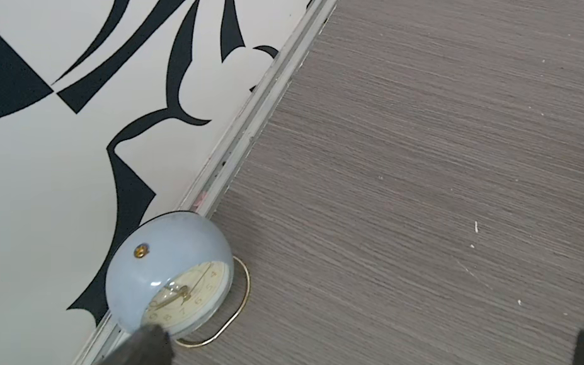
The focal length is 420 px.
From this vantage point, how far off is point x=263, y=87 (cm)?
about 53.4 cm

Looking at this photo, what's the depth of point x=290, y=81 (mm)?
about 493 mm

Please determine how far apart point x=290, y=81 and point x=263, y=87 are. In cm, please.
about 5.2 cm

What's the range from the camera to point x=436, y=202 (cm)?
about 39.2 cm

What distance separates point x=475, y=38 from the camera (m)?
about 0.468 m

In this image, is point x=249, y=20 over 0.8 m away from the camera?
nope

